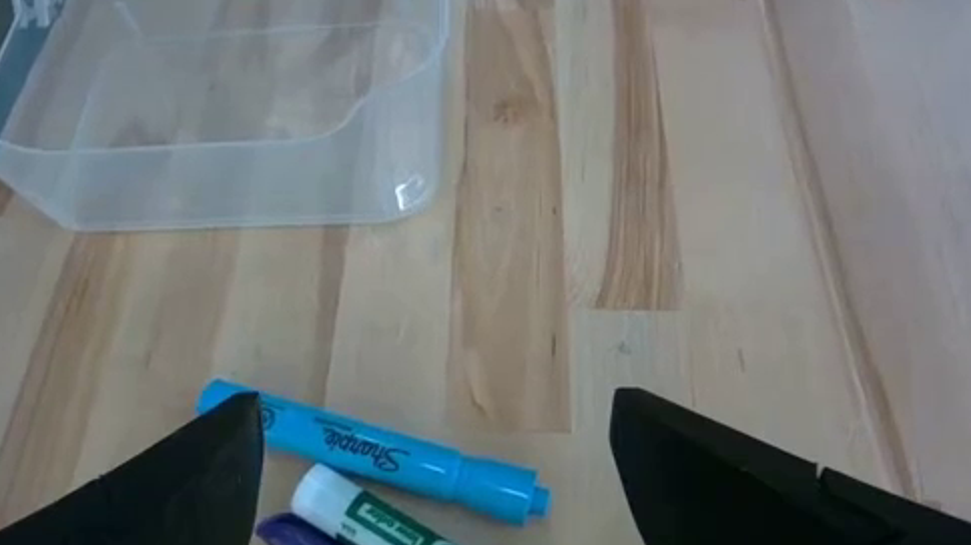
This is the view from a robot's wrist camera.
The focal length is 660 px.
Centring the lavender Sharpie marker at (299, 541) horizontally in the photo means moving it to the right.
To line up with the blue marker at (380, 455), the gripper should sidestep left.
In image terms, the vertical direction the blue marker at (380, 455) must move to reach the lavender Sharpie marker at (299, 541) is down.
